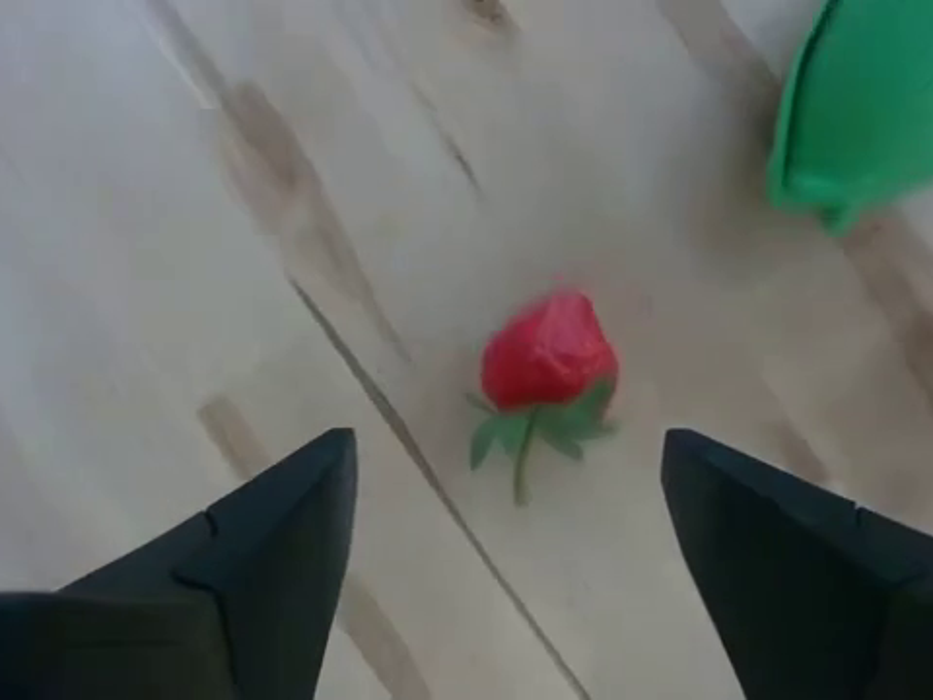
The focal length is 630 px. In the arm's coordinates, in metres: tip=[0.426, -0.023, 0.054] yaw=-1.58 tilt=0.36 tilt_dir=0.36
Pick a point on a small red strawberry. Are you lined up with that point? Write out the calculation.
Small red strawberry: at (551, 364)
Where the gripper would land: (534, 426)
Error right in the image ~ 0.004 m
Error up in the image ~ 0.014 m
Image right, in the arm's axes = (cos(yaw), sin(yaw)) = (cos(-1.58), sin(-1.58)) = (-0.009, -1.000)
Image up, in the arm's axes = (-sin(yaw), cos(yaw)) = (1.000, -0.009)
Move = error right * image right + error up * image up = 0.004 * (-0.009, -1.000) + 0.014 * (1.000, -0.009) = (0.014, -0.004) m
New position = tip + move = (0.426, -0.023) + (0.014, -0.004) = (0.440, -0.027) m
Distance to move = sqrt(0.014**2 + (-0.004)**2) = 0.015 m
Lined up (within 0.02 m)? 0.015 < 0.02, so yes
